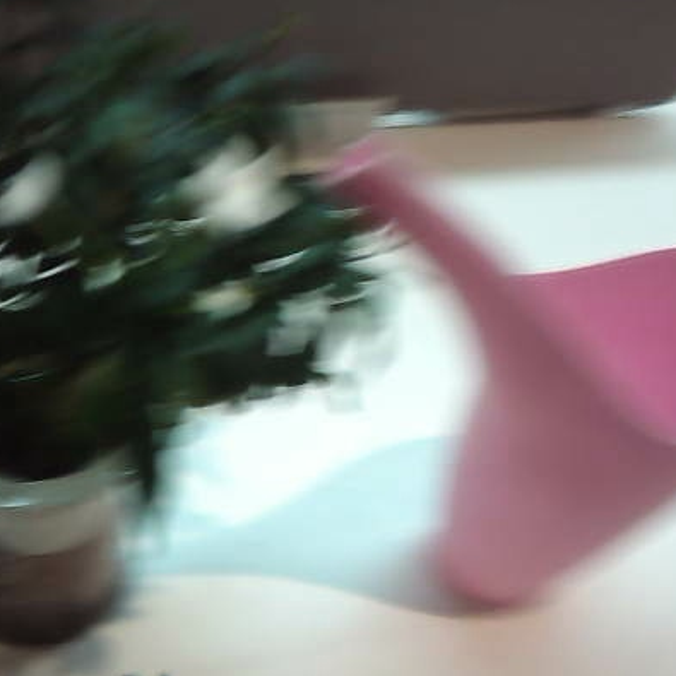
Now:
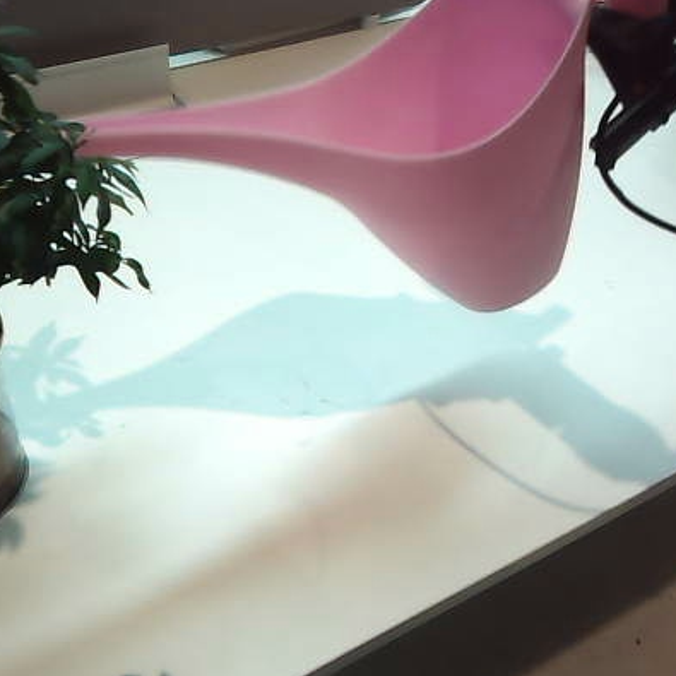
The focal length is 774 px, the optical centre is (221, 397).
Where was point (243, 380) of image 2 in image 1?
[409, 516]
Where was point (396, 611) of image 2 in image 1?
out of view
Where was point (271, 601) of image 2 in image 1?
out of view
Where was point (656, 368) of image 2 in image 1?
out of view
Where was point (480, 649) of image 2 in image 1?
out of view
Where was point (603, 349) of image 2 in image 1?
out of view
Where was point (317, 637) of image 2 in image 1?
out of view
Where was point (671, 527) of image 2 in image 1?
out of view
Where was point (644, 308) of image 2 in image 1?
out of view
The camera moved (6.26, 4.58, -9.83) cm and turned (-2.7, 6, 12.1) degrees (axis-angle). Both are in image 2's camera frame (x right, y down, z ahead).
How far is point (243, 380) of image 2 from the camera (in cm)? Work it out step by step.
Same point in image 1: (409, 516)
Lens distortion: small
Without the rotation = (409, 516) rotated by (2.7, -6, -12.1) degrees = (341, 445)
Disparity in x = 341 - 243 = 98 px
Pixels from centre = 341 - 221 = 120 px
Depth = (focal length × move right - pixels from centre × move ahead) / disparity = (774 × 6.26 - 120 × (-9.83)) / 98 = (4845.24 - (-1179.6)) / 98 = 6024.84 / 98 = 61.5 cm
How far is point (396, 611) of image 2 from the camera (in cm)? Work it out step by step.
Same point in image 1: out of view, so can't triangulate
Estimated depth ≈ 49.7 cm
